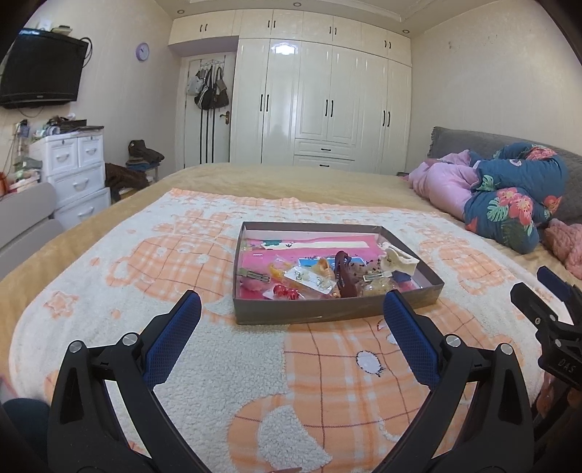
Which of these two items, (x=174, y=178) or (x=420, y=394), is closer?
(x=420, y=394)

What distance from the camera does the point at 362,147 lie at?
2.67 metres

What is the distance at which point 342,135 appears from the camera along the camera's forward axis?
8.542ft

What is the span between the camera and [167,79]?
2.20 meters

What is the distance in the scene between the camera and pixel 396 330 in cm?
9.0

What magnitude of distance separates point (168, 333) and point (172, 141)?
354.7cm

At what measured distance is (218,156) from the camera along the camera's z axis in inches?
120.20

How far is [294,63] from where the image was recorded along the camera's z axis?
7.238 ft

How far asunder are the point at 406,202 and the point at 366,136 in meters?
2.06

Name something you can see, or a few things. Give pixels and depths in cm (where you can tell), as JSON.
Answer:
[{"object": "orange-and-white blanket", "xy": [226, 349], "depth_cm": 19.8}, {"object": "wall TV", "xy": [40, 73]}, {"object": "yellow bedspread", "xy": [291, 178]}, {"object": "shallow brown box", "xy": [327, 309], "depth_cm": 24.5}, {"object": "white wardrobe", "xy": [327, 102], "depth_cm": 243.3}]

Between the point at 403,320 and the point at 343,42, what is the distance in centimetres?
326.7

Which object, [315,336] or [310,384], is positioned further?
[315,336]

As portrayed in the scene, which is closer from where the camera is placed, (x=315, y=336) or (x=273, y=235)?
(x=315, y=336)

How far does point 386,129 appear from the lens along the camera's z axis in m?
2.58

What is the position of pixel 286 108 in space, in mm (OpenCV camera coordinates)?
(-57, -1502, 2447)

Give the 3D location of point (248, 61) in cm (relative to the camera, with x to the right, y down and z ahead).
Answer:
(-52.5, -210.3, 215.2)

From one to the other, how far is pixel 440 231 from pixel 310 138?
7.708ft

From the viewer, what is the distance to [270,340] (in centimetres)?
21.8
